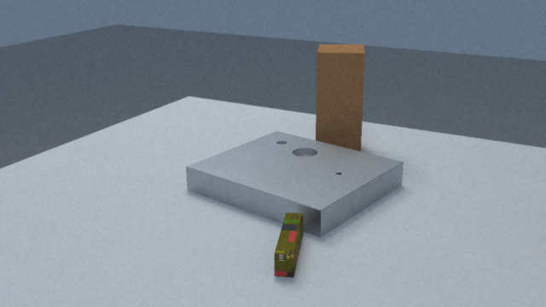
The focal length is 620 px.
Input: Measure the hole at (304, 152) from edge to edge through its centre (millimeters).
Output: approximately 30 millimetres
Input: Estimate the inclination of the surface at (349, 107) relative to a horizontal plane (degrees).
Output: approximately 90 deg
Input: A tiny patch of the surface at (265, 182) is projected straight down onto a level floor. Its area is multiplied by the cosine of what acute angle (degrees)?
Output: approximately 0 deg
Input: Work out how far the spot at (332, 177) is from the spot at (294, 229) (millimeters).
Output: approximately 114 millimetres
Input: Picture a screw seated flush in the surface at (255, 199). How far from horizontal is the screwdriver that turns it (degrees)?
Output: approximately 0 deg
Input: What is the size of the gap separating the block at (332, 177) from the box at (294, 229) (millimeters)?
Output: approximately 5 millimetres
